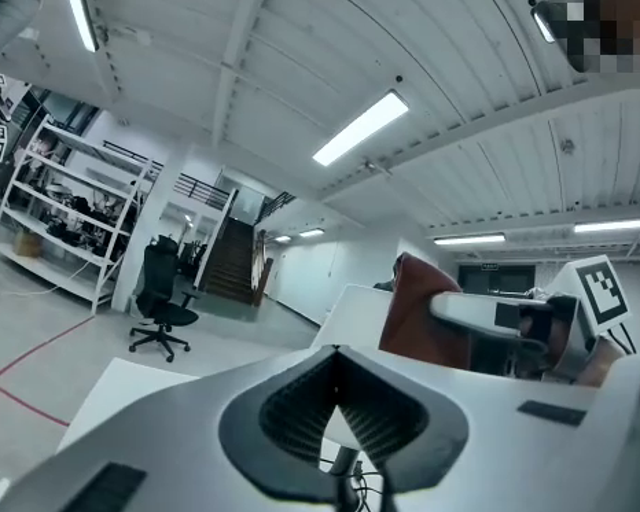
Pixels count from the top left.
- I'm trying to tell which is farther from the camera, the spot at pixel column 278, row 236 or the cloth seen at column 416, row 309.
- the spot at pixel column 278, row 236
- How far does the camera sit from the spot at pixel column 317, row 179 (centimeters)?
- around 338.1 centimeters
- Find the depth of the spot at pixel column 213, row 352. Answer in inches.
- around 91.5 inches
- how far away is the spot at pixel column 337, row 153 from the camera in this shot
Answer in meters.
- around 1.967 meters
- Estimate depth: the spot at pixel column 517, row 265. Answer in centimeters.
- around 327.8 centimeters
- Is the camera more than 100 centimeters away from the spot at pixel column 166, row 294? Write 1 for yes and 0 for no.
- 1
